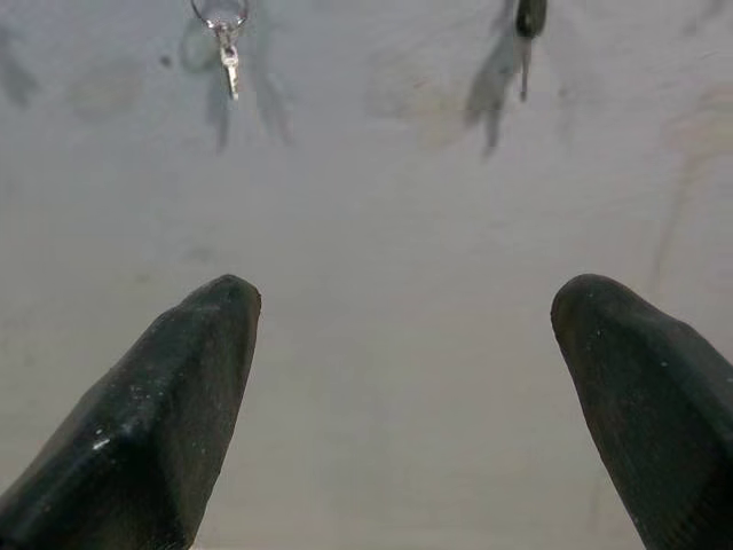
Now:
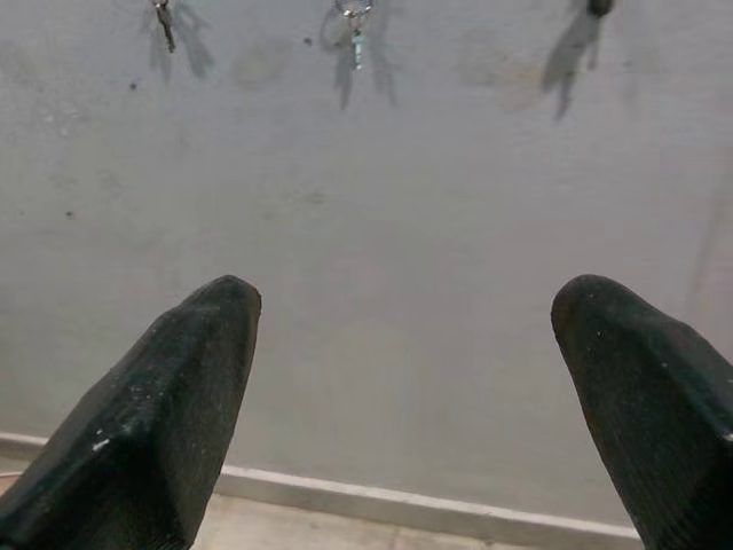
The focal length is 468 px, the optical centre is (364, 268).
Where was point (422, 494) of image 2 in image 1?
out of view
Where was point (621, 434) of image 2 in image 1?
on the gripper
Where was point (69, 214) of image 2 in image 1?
out of view
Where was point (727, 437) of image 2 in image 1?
on the gripper
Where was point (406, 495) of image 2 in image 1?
out of view
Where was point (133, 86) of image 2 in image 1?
out of view
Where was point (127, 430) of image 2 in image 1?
on the gripper
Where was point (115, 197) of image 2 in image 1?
out of view
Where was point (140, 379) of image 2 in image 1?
on the gripper
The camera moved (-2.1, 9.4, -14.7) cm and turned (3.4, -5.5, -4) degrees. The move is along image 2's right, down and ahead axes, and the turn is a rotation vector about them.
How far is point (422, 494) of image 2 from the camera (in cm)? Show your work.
In image 1: out of view, so can't triangulate
Estimated depth ≈ 86.8 cm
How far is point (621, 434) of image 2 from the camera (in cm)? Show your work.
In image 1: it moves with the camera, so can't triangulate
Estimated depth ≈ 7.6 cm
